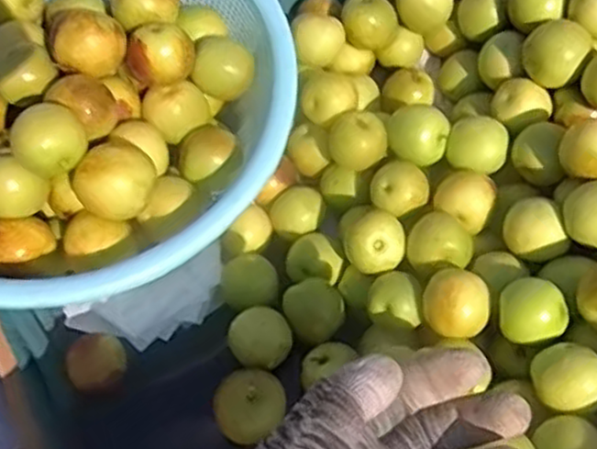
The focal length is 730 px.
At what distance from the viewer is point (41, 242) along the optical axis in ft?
1.340

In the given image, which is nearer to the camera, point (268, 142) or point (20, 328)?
point (268, 142)

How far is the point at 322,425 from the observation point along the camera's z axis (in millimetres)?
259

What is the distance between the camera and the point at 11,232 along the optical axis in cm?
39.8

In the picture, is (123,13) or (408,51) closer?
(123,13)

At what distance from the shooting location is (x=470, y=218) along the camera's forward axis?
0.429 m

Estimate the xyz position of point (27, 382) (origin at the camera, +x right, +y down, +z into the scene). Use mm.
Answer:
(-162, 94, 446)

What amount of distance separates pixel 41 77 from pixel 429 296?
0.845 feet

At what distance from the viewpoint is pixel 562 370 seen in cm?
35.8

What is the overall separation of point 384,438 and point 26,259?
8.63 inches

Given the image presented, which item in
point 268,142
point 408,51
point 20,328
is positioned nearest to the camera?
point 268,142

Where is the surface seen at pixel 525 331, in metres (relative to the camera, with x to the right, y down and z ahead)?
(0.117, 0.055, 0.379)

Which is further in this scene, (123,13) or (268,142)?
(123,13)

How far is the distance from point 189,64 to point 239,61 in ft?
0.110

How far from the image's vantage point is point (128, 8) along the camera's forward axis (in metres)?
0.442

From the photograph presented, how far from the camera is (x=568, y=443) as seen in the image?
33.9cm

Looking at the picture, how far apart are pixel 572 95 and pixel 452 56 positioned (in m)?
0.092

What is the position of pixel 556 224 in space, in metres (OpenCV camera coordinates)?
(0.141, 0.000, 0.400)

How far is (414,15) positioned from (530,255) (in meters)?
0.190

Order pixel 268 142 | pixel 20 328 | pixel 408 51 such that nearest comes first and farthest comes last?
pixel 268 142, pixel 20 328, pixel 408 51

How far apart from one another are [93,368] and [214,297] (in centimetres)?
8.1

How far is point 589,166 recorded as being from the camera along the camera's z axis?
1.304ft

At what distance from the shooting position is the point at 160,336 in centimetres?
45.1
